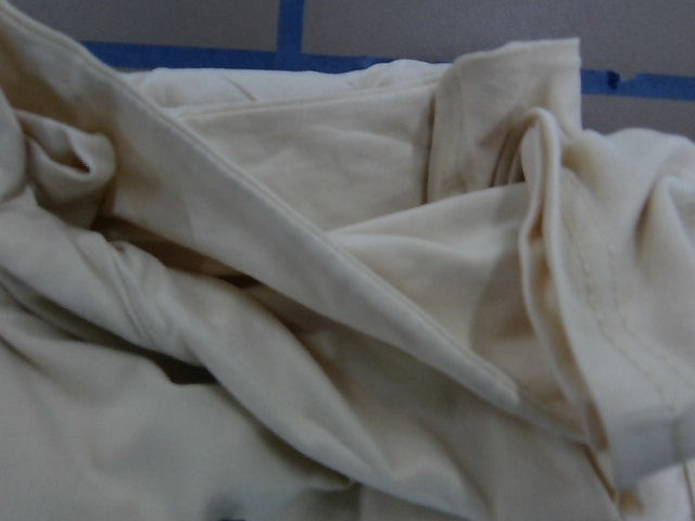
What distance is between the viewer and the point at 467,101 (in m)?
0.156

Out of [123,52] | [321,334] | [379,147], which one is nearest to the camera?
[321,334]

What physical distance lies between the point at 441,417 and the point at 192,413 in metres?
0.069

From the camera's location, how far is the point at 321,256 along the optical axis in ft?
0.410

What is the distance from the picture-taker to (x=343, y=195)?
17.8 centimetres

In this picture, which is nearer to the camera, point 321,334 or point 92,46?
point 321,334

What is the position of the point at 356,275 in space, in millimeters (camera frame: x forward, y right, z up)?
(123, 2, -4)

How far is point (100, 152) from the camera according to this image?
0.422ft

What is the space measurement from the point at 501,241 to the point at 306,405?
0.230 feet

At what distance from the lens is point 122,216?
15.0 cm

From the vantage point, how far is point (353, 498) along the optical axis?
0.547ft

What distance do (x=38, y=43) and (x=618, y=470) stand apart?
0.162 metres

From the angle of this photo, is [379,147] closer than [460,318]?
No

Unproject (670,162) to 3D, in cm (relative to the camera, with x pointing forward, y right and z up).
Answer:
(13.1, 8.4, 2.5)

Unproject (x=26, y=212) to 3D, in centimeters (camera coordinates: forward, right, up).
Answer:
(13.0, -8.4, 1.2)

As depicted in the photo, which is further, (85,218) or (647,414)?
(85,218)

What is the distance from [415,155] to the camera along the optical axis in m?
0.180

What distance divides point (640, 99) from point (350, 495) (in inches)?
7.19

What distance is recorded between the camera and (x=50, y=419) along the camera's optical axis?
0.126 m

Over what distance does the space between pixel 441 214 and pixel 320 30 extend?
3.86 inches

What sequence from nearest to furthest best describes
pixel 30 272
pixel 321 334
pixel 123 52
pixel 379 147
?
pixel 30 272
pixel 321 334
pixel 379 147
pixel 123 52

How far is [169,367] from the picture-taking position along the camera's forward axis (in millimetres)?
143

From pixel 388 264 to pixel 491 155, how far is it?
52 millimetres
